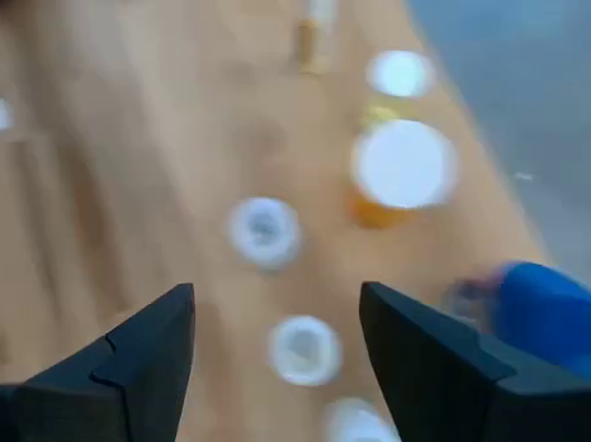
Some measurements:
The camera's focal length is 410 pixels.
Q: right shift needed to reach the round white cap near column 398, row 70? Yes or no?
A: yes
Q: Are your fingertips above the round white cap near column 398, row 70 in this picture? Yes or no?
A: no
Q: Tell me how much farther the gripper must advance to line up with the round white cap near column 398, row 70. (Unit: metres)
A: approximately 0.132 metres
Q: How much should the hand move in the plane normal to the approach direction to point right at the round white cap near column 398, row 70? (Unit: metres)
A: 0.070 metres to the right and 0.059 metres up
